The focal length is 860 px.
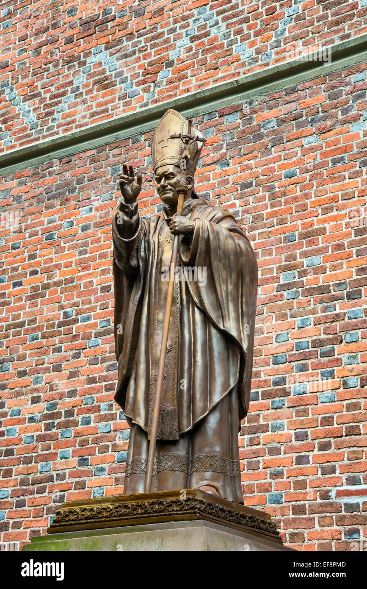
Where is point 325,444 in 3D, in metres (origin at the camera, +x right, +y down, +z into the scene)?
(0.88, 0.93, 5.35)

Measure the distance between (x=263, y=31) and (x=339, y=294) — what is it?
231cm

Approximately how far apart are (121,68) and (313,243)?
2.56 m

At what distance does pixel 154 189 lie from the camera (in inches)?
267

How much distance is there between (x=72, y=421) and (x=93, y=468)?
438mm

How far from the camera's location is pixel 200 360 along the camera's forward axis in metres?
3.85

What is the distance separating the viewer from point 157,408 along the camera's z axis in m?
3.60

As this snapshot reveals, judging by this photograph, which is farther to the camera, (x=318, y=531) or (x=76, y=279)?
(x=76, y=279)

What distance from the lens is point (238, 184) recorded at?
637 centimetres

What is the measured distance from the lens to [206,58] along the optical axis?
22.6ft

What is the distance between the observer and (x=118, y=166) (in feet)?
23.0

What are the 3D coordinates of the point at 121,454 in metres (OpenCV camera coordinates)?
(-0.44, 1.12, 6.07)

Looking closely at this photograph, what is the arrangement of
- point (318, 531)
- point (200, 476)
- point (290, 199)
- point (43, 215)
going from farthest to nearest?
point (43, 215), point (290, 199), point (318, 531), point (200, 476)

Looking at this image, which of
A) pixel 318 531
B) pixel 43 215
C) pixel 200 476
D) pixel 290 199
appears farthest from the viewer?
pixel 43 215

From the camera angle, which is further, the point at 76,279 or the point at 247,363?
the point at 76,279

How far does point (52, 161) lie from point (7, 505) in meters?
2.91

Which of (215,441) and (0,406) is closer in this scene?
(215,441)

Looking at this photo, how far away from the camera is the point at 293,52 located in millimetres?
6445

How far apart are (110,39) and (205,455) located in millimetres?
4826

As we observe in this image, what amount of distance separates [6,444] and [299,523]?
2.53m

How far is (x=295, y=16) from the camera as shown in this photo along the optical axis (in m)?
6.54

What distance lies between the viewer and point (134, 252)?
411 centimetres

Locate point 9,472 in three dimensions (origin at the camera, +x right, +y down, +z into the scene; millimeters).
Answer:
(-1323, 1357, 6562)
